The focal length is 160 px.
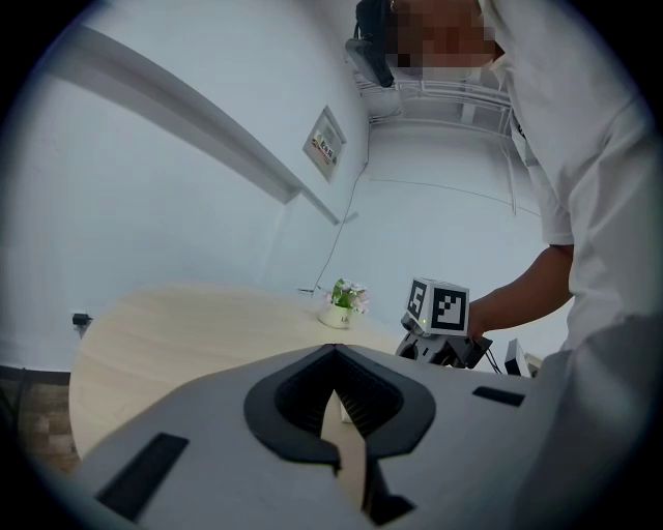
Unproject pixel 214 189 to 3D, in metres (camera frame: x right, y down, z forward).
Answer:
(-0.650, -0.424, 0.718)

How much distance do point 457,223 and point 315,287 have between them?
5.484 feet

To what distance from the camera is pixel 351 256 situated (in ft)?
5.745

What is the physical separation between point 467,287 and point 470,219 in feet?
2.260

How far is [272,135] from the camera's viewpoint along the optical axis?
0.742m

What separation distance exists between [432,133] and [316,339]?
103.79 inches

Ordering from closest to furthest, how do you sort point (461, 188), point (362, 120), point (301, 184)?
1. point (301, 184)
2. point (461, 188)
3. point (362, 120)

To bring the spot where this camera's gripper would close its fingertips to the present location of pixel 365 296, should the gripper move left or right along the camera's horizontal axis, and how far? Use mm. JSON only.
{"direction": "right", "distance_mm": 119}

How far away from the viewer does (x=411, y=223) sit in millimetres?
1522

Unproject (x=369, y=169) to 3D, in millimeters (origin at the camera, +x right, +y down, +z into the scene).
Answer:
(509, -1249, 1824)

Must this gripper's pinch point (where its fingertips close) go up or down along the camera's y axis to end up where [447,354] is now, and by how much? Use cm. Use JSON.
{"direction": "down", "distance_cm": 6.9}

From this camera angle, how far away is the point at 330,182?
1412 millimetres

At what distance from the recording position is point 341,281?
24.56 inches

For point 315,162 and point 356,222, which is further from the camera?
point 356,222

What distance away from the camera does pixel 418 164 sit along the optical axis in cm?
155.7

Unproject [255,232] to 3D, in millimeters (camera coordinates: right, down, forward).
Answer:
(-536, -234, 1050)

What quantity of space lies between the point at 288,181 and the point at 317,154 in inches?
14.72

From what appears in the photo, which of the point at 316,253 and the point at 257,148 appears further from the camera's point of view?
the point at 316,253

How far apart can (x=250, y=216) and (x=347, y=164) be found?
1.237 metres

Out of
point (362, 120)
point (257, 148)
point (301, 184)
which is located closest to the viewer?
point (257, 148)

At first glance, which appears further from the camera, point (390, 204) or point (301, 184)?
point (390, 204)

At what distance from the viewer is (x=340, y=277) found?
176.2 centimetres

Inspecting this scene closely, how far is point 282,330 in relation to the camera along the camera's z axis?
412 millimetres

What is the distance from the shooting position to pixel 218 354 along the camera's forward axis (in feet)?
0.724

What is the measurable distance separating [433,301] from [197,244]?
3.415ft

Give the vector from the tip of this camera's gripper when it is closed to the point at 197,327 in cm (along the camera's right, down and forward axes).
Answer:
(-29.1, 8.1, 15.2)

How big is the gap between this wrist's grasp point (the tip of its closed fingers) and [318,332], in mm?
404
